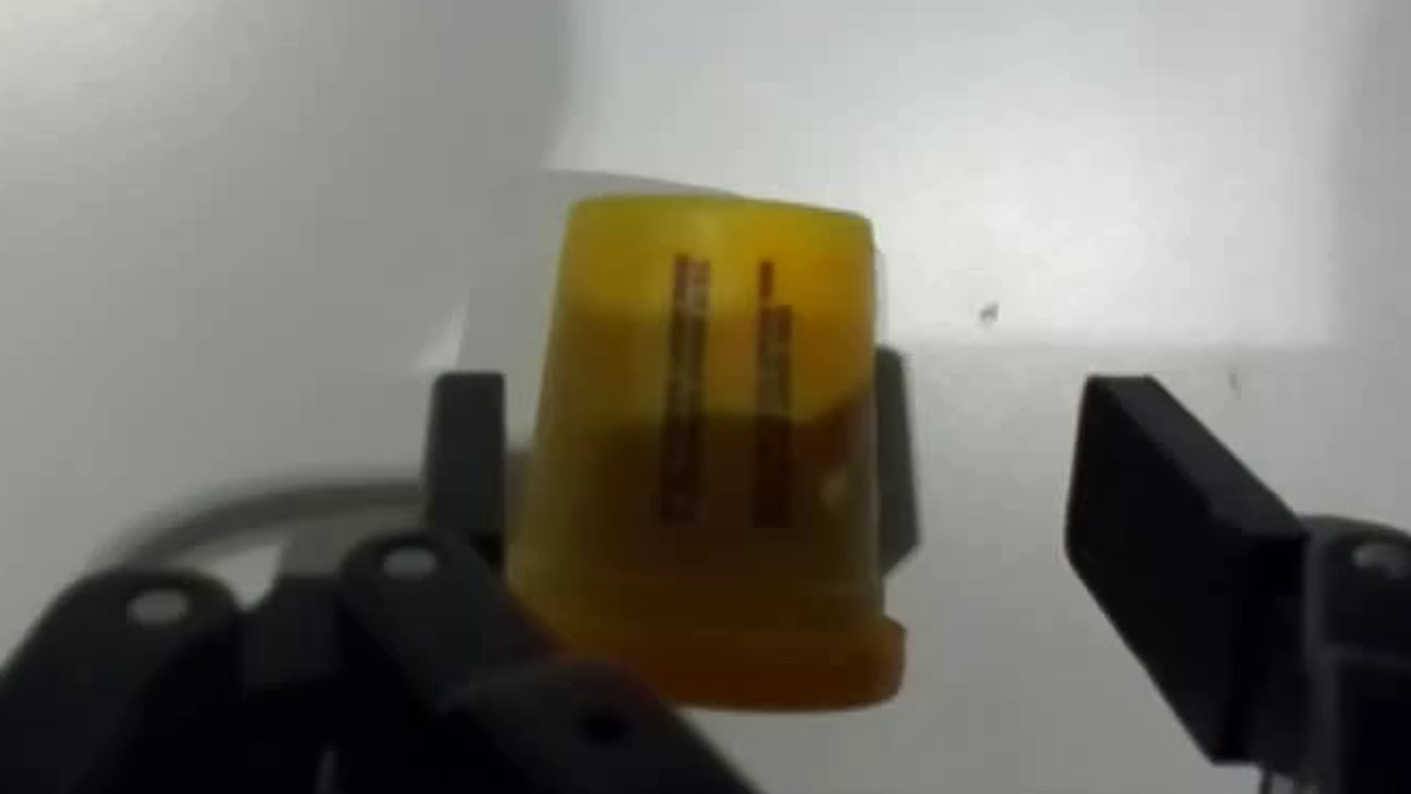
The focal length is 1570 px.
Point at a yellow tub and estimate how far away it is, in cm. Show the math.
Location: (710, 432)
Endpoints: (705, 196), (705, 707)
Apparent size = 707 - 196 = 511 px
Physical size ~ 5.6 cm
Depth = focal length * physical size / apparent size = 1570 * 5.6 / 511 = 17.2 cm
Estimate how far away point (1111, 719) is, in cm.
22.0
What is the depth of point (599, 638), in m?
0.160
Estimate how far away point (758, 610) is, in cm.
15.9
